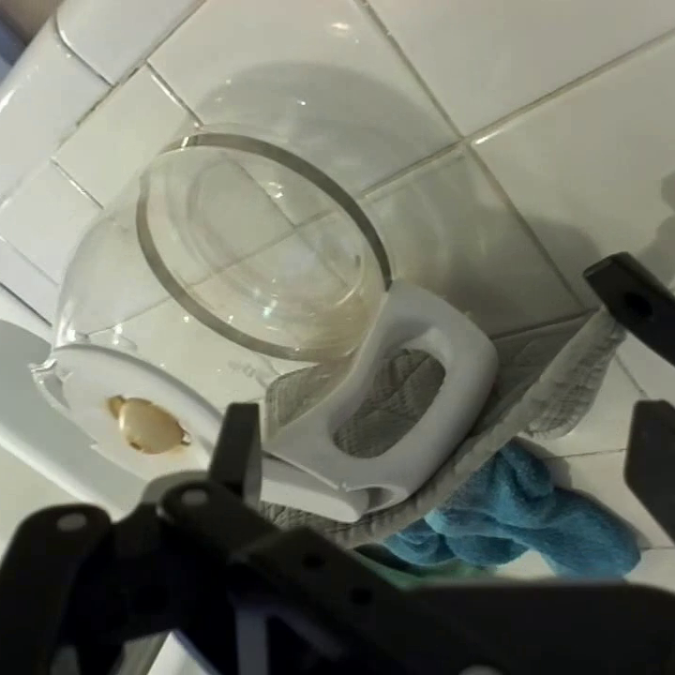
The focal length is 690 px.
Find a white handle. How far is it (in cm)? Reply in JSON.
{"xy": [422, 324], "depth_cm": 27.9}
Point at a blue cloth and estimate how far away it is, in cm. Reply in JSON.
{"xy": [509, 514], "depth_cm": 43.9}
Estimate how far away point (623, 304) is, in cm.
27.1
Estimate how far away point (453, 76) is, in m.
0.282
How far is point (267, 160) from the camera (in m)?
0.315
